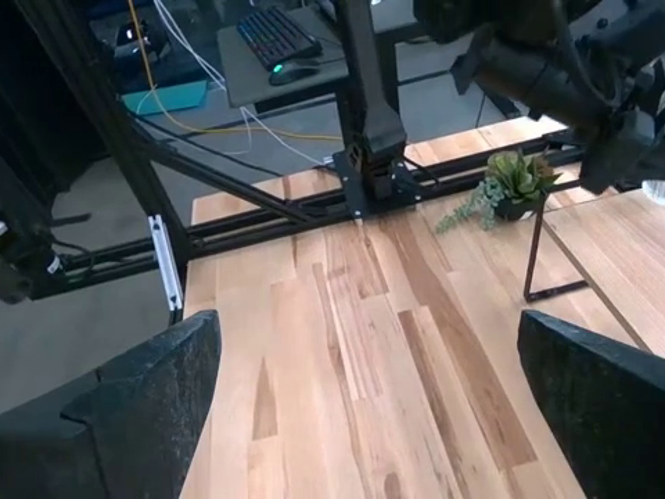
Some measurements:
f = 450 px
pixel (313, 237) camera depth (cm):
76.8
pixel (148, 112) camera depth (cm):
332.3
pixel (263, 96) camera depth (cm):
108.2
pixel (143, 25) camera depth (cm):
329.2
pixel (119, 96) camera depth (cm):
61.1
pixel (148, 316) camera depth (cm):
188.3
